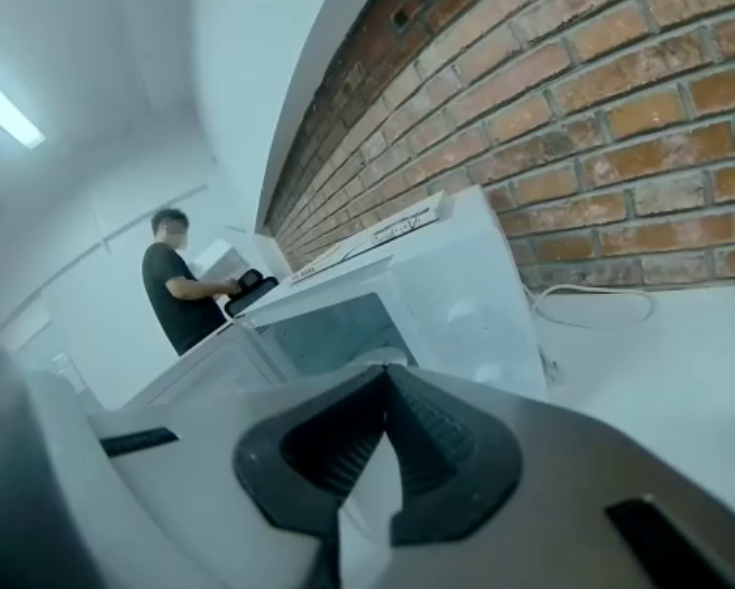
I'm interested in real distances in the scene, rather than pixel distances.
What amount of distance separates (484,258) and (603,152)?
0.956 ft

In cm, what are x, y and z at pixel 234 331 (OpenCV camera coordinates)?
(-23.0, 7.0, 39.5)

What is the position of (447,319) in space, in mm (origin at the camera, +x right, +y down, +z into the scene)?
(68, 23, 200)

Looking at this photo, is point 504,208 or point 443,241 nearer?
point 443,241

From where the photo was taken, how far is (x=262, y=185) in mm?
1073

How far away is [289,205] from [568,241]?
140.6 cm

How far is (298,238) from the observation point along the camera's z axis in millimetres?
1575

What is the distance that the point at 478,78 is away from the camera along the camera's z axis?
26.0 centimetres

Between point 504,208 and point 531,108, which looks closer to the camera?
point 531,108

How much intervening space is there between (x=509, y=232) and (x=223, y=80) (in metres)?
1.362

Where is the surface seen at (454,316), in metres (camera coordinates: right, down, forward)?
(0.072, 0.020, 0.190)

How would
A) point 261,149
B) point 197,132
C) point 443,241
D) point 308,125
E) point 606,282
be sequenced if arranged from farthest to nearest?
point 197,132 → point 261,149 → point 308,125 → point 606,282 → point 443,241

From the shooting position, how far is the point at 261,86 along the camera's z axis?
0.536 m

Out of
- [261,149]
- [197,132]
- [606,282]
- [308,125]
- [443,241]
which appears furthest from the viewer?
[197,132]

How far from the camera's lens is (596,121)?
0.577 feet

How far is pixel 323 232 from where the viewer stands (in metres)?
1.144

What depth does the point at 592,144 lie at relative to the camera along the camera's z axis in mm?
200

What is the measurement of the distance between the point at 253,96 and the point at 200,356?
2.716ft

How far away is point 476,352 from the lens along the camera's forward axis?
0.658 feet

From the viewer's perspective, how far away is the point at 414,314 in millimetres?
223

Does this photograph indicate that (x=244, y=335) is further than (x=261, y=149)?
No

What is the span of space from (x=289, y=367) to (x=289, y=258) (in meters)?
1.931

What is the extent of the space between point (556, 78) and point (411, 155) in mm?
334
